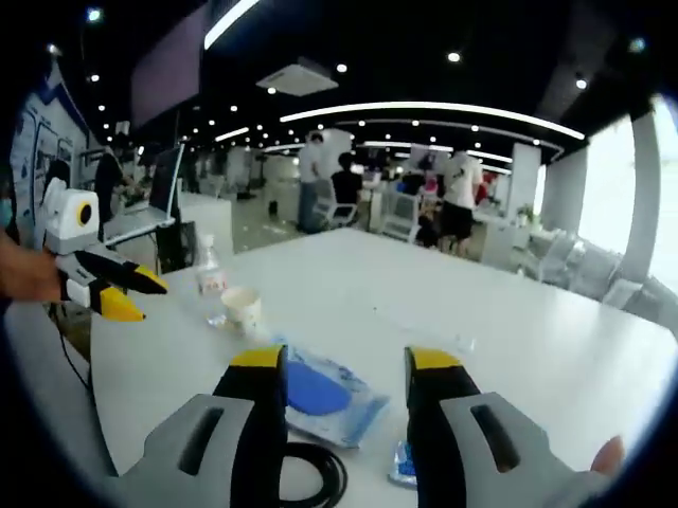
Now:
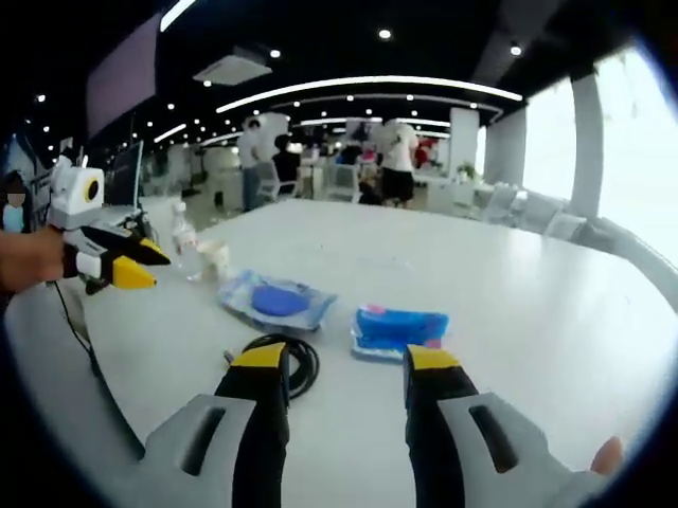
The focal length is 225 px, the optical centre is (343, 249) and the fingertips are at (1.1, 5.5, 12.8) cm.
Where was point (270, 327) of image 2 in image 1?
[297, 433]
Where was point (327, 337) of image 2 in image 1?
[365, 455]
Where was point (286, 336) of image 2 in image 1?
[313, 445]
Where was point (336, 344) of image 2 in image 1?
[373, 464]
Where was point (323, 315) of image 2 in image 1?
[365, 432]
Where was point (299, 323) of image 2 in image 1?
[333, 434]
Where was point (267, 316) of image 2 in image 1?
[296, 414]
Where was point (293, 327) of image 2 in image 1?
[326, 439]
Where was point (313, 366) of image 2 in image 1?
[340, 483]
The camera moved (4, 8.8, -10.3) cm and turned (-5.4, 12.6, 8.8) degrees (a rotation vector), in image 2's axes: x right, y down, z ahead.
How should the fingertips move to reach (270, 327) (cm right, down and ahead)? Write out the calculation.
Same point in image 1: (297, 433)
Lens distortion: too large to triangulate
Depth ≈ 32.2 cm
Right of the camera ≈ -11.3 cm
Down from the camera ≈ 12.2 cm
From the fingertips = (right, down, depth) - fingertips = (-11.3, 12.2, 32.2) - (1.1, 5.5, 12.8) = (-12.4, 6.7, 19.4) cm
Between the fingers? no
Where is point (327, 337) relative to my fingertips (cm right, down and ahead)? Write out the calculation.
Same point in image 1: (365, 455)
Lens distortion: too large to triangulate
Depth ≈ 31.2 cm
Right of the camera ≈ -2.3 cm
Down from the camera ≈ 12.9 cm
From the fingertips = (right, down, depth) - fingertips = (-2.3, 12.9, 31.2) - (1.1, 5.5, 12.8) = (-3.4, 7.4, 18.4) cm
Between the fingers? no
